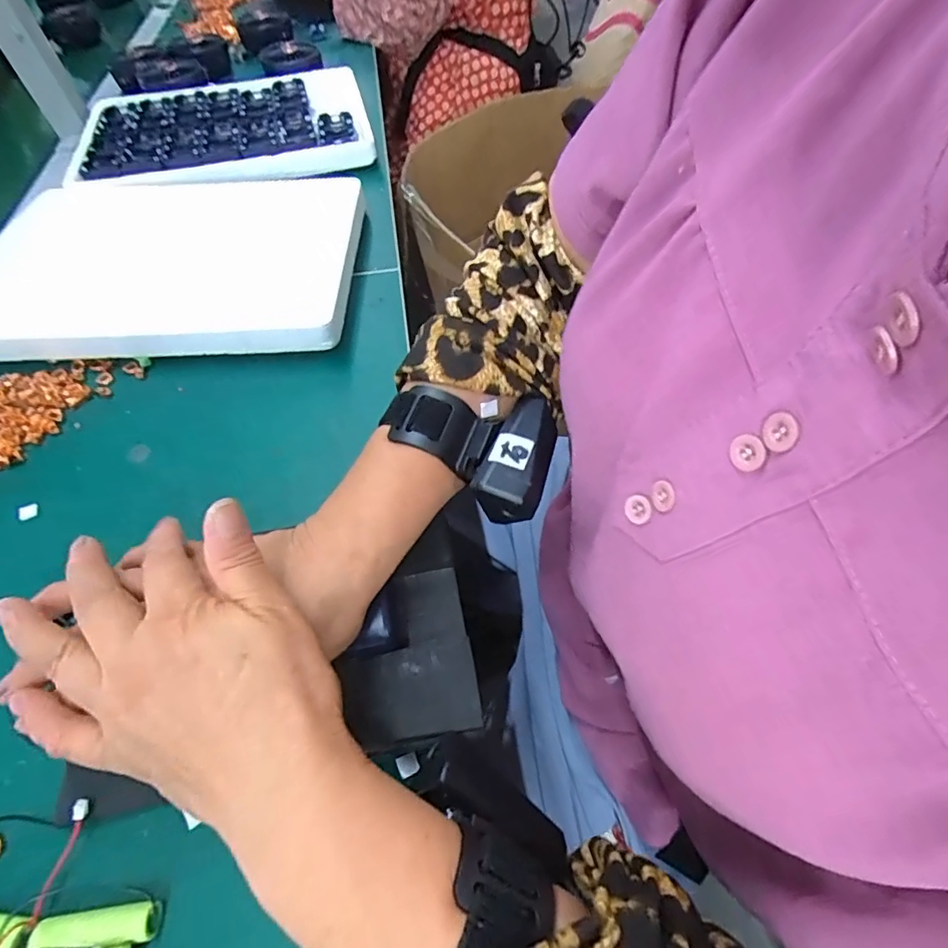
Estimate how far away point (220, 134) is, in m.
0.616
